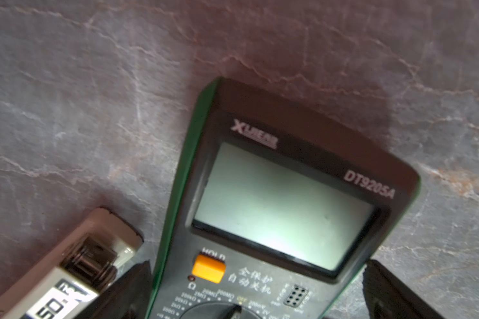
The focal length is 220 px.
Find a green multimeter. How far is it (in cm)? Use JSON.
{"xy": [291, 198], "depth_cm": 7.6}
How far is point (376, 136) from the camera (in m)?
0.096
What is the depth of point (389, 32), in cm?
8.1
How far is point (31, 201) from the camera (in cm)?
12.2
